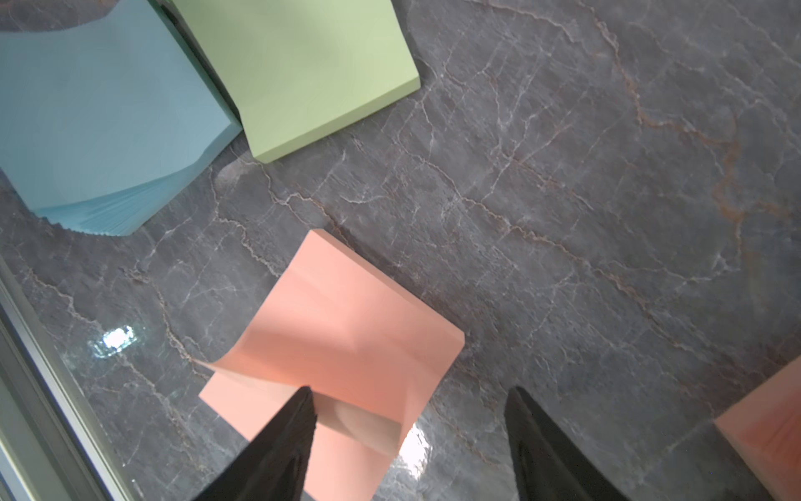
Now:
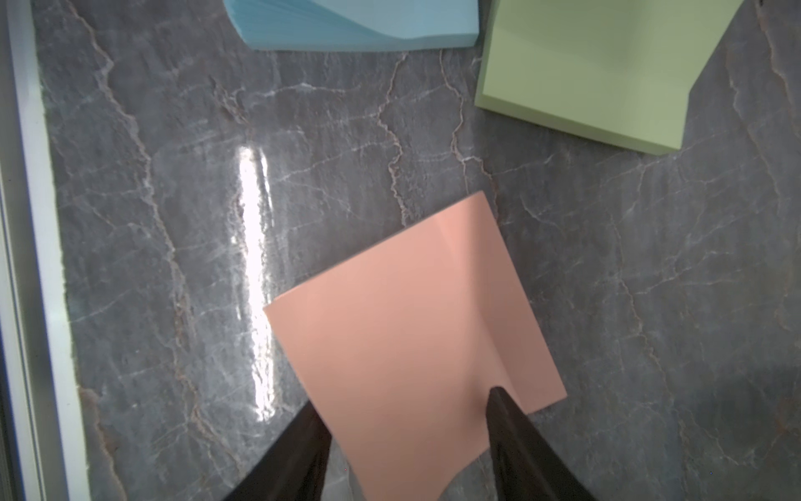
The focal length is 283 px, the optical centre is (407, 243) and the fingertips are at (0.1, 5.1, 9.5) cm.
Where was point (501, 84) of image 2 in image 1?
[267, 137]
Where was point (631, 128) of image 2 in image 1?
[373, 90]
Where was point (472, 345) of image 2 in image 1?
[359, 336]
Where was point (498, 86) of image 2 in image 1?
[266, 140]
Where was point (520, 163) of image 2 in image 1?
[325, 174]
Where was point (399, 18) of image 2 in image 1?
[180, 154]
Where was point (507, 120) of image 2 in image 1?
[298, 153]
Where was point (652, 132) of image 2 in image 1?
[389, 81]
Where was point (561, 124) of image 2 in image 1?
[329, 127]
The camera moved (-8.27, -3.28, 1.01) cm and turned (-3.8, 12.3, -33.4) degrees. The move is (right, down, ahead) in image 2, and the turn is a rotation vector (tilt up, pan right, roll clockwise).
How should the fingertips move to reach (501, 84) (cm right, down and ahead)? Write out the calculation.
Match in image 1: (267, 137)
Lens distortion: small
Corrected for the turn = (267, 137) rotated by (3.8, -12.3, 33.4) degrees = (284, 14)
Disparity in x = 284 − 501 = -217 px
Pixels from centre = 284 − 407 = -123 px
Depth = (focal length × move right − pixels from centre × move ahead) ÷ disparity = (283 × (-8.27) − (-123) × 1.01) ÷ (-217) = (-2340.41 − (-124.23)) ÷ (-217) = -2216.18 ÷ (-217) = 10.2 cm
Right of the camera ≈ 3.4 cm
Down from the camera ≈ -5.4 cm
From the fingertips = (right, down, depth) − fingertips = (3.4, -5.4, 10.2) − (0.1, 5.1, 9.5) = (3.3, -10.5, 0.7) cm
Between the fingers? no
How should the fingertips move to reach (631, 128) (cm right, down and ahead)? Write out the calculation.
Match in image 1: (373, 90)
Lens distortion: small
Corrected for the turn = (373, 90) rotated by (3.8, -12.3, 33.4) degrees = (413, 53)
Disparity in x = 413 − 631 = -218 px
Pixels from centre = 413 − 407 = 6 px
Depth = (focal length × move right − pixels from centre × move ahead) ÷ disparity = (283 × (-8.27) − 6 × 1.01) ÷ (-218) = (-2340.41 − 6.06) ÷ (-218) = -2346.47 ÷ (-218) = 10.8 cm
Right of the camera ≈ 8.6 cm
Down from the camera ≈ -4.1 cm
From the fingertips = (right, down, depth) − fingertips = (8.6, -4.1, 10.8) − (0.1, 5.1, 9.5) = (8.5, -9.2, 1.3) cm
Between the fingers? no
